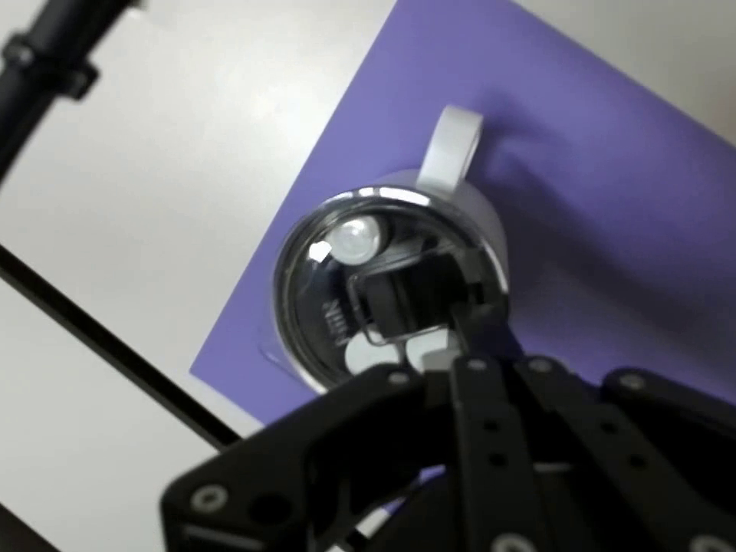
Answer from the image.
depth of pixel (x=701, y=31)
I need it in millimetres. Reply in plain English. -> The camera is 237 millimetres from pixel (x=701, y=31).
which one is more distant pixel (x=8, y=210) or the dark round lid at (x=316, y=294)
Reply in plain English. -> My answer is pixel (x=8, y=210).
Estimate the true distance between the dark round lid at (x=316, y=294) and pixel (x=3, y=373). I need it in millimetres. Reply in plain English. -> ~285 millimetres
distance camera pixel (x=335, y=204)
I need it in millimetres. Reply in plain English. -> The depth is 194 millimetres.
i need the depth for pixel (x=3, y=373)
I need it in millimetres. Reply in plain English. -> It's about 375 millimetres away.
If I'm looking through this camera, how far away is pixel (x=586, y=336)? I need it in millimetres. Reply in plain English. -> About 279 millimetres from the camera.
Depth comparison between pixel (x=259, y=90) and pixel (x=634, y=34): which is farther? Reply in plain English. -> I'd go with pixel (x=259, y=90).
How far apart are pixel (x=634, y=34) and pixel (x=586, y=336) in real space, point to point? I need it in millimetres. Reply in plain English. -> Approximately 140 millimetres.
